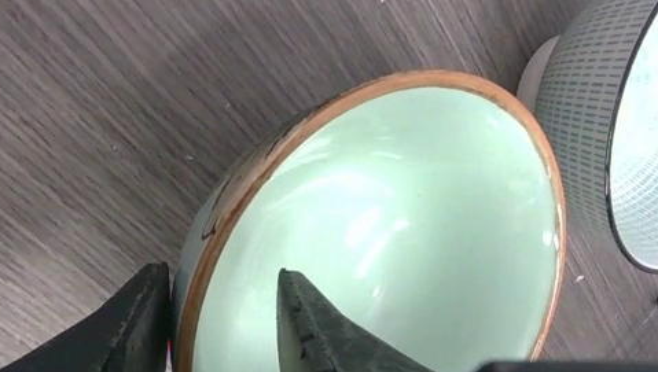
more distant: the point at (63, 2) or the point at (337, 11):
the point at (337, 11)
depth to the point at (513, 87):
247 millimetres
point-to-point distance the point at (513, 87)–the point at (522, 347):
108 millimetres
